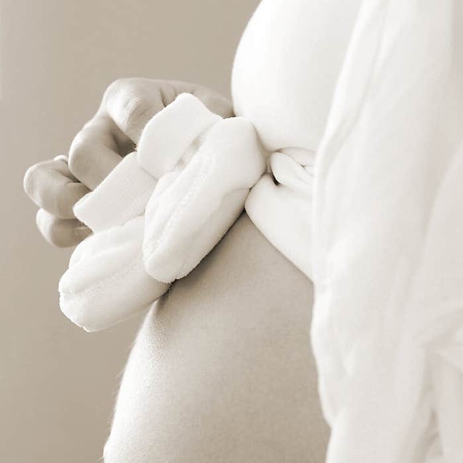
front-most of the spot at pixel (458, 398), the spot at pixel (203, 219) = the spot at pixel (458, 398)
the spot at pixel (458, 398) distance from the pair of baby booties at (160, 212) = 21.3 cm
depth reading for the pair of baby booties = 69.6 cm
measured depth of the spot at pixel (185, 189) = 69.8 cm
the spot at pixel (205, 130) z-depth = 72.5 cm
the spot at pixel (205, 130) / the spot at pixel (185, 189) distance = 4.6 cm
